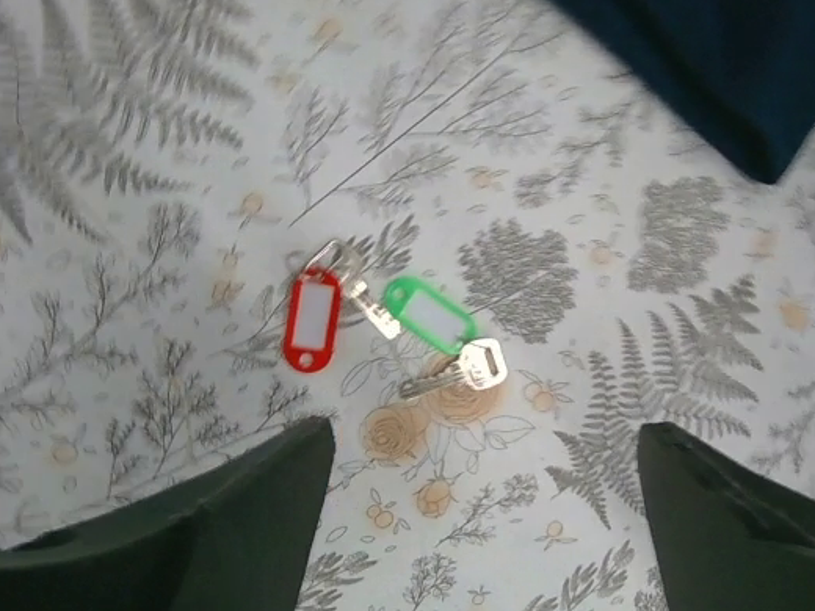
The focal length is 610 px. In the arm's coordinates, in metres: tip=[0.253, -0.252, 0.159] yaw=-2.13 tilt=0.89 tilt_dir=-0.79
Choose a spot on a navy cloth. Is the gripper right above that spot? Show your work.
Navy cloth: pixel (745, 50)
Going straight down, the gripper lands at: (404, 390)
Error right in the image ~ 0.162 m
Error up in the image ~ 0.165 m
Image right, in the arm's axes = (cos(yaw), sin(yaw)) = (cos(-2.13), sin(-2.13)) = (-0.531, -0.848)
Image up, in the arm's axes = (-sin(yaw), cos(yaw)) = (0.848, -0.531)
Move = error right * image right + error up * image up = 0.162 * (-0.531, -0.848) + 0.165 * (0.848, -0.531) = (0.054, -0.225) m
New position = tip + move = (0.253, -0.252) + (0.054, -0.225) = (0.307, -0.477) m
Distance to move = sqrt(0.054**2 + (-0.225)**2) = 0.231 m
Lined up (within 0.02 m)? 0.231 >= 0.02, so no
